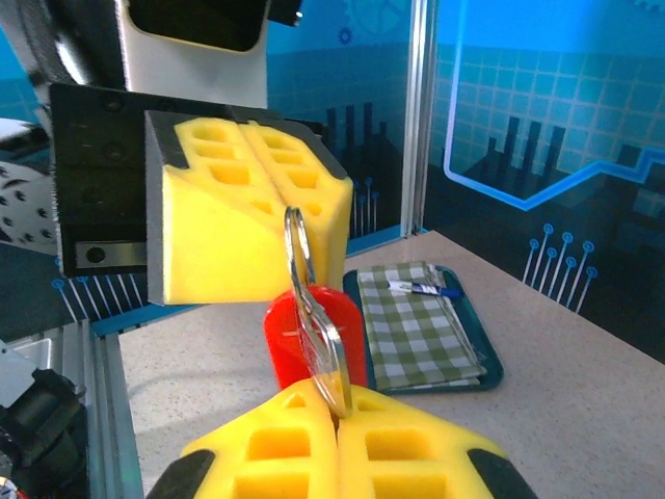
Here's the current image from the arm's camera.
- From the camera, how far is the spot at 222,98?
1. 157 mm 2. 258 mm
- 1
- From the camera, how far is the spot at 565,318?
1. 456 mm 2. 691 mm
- 2
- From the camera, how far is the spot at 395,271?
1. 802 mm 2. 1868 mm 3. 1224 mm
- 1
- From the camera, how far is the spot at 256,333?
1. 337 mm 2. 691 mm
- 2
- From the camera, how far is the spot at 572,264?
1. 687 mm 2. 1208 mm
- 1
